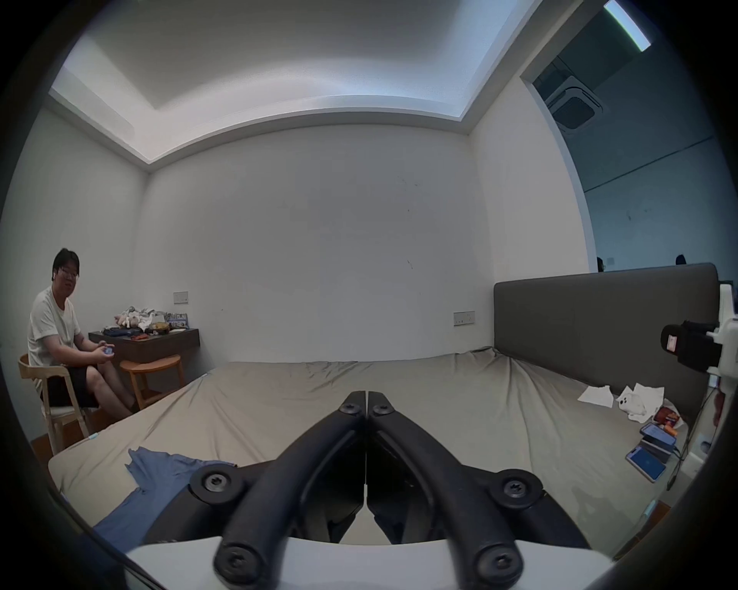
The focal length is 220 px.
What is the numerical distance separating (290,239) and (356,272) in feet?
1.680

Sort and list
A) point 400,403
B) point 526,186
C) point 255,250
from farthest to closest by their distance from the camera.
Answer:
point 255,250
point 526,186
point 400,403

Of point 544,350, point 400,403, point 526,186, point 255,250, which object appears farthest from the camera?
point 255,250

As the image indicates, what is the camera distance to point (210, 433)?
0.521m

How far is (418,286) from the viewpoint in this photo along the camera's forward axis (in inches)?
58.00

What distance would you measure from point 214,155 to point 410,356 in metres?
2.369

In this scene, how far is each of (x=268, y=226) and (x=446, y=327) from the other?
1.462 metres

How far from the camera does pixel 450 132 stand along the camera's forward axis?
1518 millimetres

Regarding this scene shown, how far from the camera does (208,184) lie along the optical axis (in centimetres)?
135.7

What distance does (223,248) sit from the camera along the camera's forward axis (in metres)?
1.375

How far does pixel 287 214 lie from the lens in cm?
141.5

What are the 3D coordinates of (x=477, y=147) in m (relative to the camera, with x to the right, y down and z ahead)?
(0.932, -1.278, 1.446)

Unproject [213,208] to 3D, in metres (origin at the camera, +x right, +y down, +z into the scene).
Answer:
(-1.243, -0.698, 1.365)

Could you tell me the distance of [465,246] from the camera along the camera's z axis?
150.0 centimetres

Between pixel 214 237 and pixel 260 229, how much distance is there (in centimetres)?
40.4

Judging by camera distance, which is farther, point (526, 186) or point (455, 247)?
point (455, 247)

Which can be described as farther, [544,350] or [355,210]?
[355,210]

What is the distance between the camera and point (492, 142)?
4.083ft

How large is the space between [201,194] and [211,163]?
323mm

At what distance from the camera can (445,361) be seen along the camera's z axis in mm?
1322

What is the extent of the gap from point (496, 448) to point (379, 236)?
134.4 cm

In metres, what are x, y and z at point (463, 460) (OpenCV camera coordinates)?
(0.254, 0.445, 0.447)
